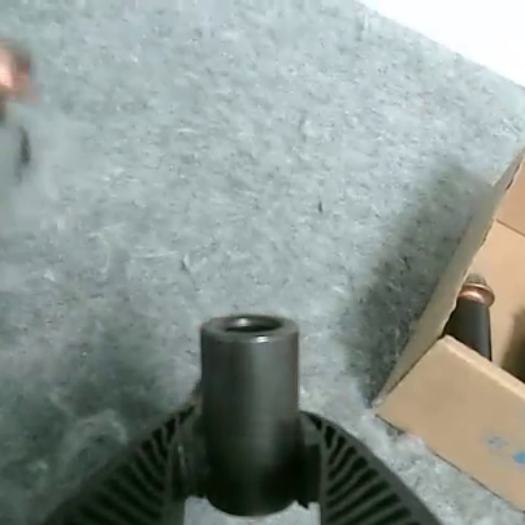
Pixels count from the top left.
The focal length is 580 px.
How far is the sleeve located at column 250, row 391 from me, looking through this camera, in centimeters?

11.0 centimeters

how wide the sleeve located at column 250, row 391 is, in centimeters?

2.0 centimeters

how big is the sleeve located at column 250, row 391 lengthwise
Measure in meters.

0.040 meters

